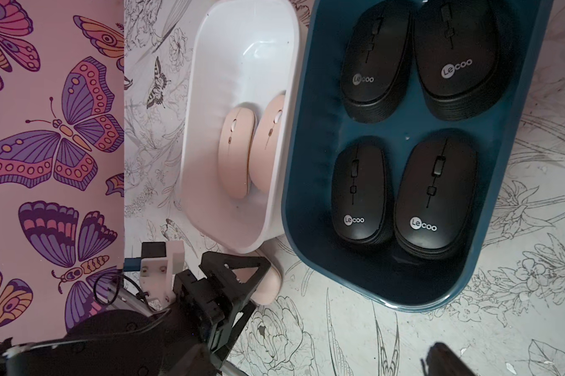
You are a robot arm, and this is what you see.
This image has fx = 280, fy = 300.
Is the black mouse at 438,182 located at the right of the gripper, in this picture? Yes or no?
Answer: yes
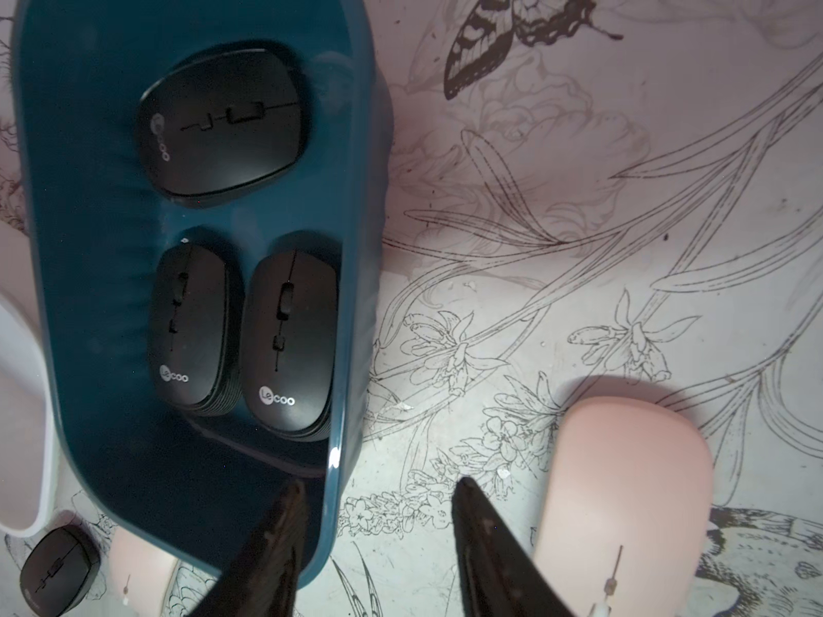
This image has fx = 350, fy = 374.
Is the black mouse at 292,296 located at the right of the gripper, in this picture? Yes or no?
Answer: no
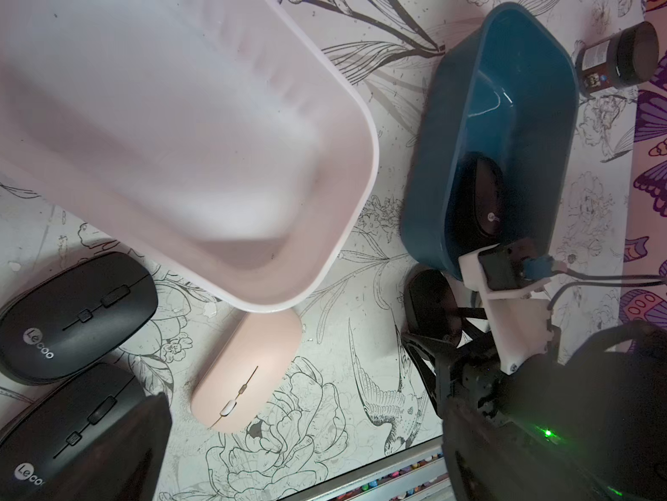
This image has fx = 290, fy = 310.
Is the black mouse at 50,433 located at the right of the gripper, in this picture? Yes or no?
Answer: no
